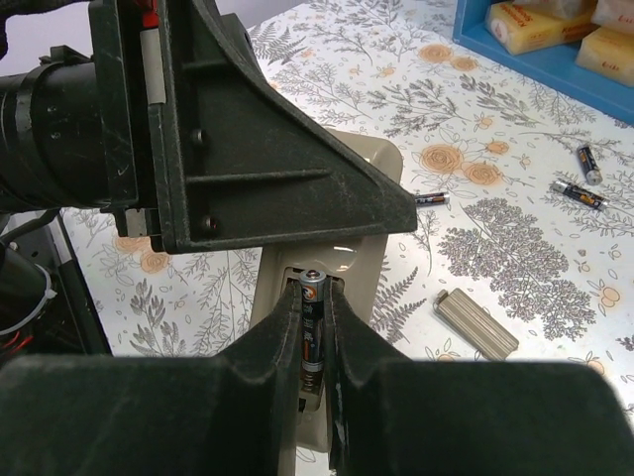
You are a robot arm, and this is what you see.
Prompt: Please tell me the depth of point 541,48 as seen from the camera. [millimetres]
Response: 428

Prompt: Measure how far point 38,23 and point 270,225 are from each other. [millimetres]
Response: 517

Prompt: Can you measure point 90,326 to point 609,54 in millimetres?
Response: 541

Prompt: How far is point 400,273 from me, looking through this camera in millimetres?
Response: 310

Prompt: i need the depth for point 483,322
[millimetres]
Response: 273

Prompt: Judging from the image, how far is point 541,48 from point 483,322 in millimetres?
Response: 340

